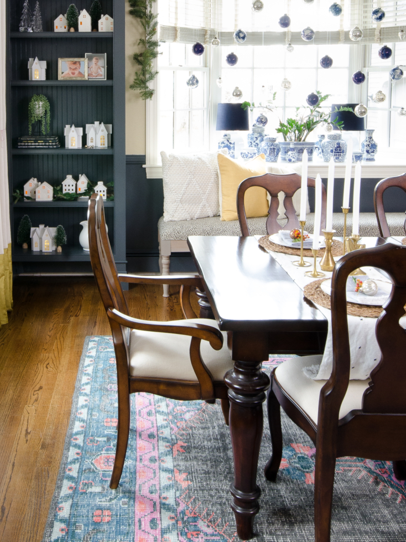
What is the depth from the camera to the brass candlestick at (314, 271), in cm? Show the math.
Edges: (314, 248), (314, 278)
Physical span across the view ≈ 11.1 cm
Apparent span = 278 − 248 = 30 px
Focal length ≈ 590 px
Distance from the camera = focal length × physical span / apparent span = 590 × 11.1 / 30 = 218.3 cm
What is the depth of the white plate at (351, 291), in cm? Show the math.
Edges: (321, 285), (389, 294)
Physical span across the view ≈ 22.5 cm
Apparent span = √((389 − 321)² + (294 − 285)²) = 69 px
Distance from the camera = focal length × physical span / apparent span = 590 × 22.5 / 69 = 192.4 cm
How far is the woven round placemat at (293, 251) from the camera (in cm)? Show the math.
Edges: (259, 244), (342, 249)
Physical span across the view ≈ 37.3 cm
Apparent span = √((342 − 259)² + (249 − 244)²) = 83 px
Distance from the camera = focal length × physical span / apparent span = 590 × 37.3 / 83 = 265.1 cm
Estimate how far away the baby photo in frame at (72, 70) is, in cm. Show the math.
Edges: (58, 68), (86, 68)
Physical span across the view ≈ 21.8 cm
Apparent span = 86 − 58 = 28 px
Distance from the camera = focal length × physical span / apparent span = 590 × 21.8 / 28 = 459.4 cm
